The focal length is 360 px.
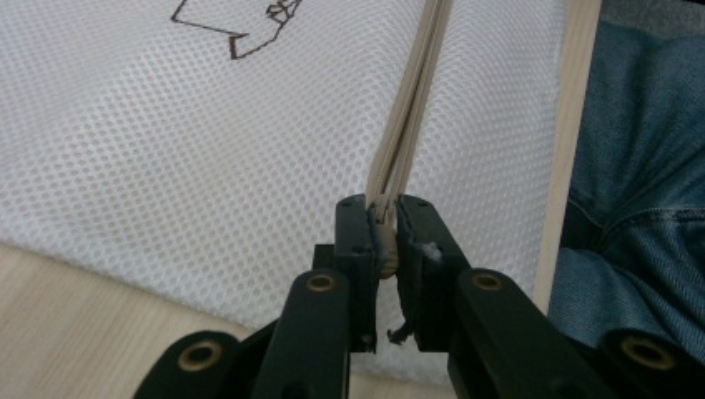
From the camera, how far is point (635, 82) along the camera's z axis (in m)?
0.258

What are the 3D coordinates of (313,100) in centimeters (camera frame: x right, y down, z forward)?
(-1.9, -4.8, 17.4)

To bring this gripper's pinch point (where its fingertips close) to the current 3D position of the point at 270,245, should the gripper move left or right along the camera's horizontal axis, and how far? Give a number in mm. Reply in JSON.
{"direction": "left", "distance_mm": 43}

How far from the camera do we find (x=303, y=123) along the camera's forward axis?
16.9cm

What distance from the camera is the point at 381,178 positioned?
14.2 cm

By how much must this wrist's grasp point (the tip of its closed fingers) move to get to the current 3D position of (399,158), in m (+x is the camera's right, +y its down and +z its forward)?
(0.010, -0.025, 0.037)

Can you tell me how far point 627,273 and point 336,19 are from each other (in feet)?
0.780

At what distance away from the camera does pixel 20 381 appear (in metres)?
0.120

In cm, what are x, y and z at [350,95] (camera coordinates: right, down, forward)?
(-0.1, -5.1, 17.6)

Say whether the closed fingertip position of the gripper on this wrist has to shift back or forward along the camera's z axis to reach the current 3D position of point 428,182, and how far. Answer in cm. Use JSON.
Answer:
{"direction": "forward", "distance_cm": 4.0}

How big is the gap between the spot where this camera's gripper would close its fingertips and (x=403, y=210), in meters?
0.014

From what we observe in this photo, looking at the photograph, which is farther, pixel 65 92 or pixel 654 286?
pixel 654 286

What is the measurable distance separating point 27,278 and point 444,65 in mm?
197

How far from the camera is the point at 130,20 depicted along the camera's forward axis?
0.185 metres

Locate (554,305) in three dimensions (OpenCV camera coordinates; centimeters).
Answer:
(10.9, 5.7, 19.3)

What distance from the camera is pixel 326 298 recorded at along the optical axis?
0.220 ft

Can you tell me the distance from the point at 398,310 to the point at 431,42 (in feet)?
0.443

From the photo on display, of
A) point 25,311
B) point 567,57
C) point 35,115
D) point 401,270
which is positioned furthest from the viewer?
point 567,57

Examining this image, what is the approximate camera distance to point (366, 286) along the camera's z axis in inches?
3.10

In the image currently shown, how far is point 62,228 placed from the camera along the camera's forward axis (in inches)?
5.55

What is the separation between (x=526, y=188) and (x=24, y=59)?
0.244 m

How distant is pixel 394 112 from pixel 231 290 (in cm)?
10.4

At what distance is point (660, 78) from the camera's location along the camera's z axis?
0.249 m

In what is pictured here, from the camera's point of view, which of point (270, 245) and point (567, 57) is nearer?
point (270, 245)

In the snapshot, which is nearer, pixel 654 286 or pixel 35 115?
pixel 35 115

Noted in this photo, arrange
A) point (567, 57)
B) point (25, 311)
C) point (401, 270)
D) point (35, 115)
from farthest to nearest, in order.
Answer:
point (567, 57) > point (35, 115) > point (25, 311) > point (401, 270)

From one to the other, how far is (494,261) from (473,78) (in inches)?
3.51
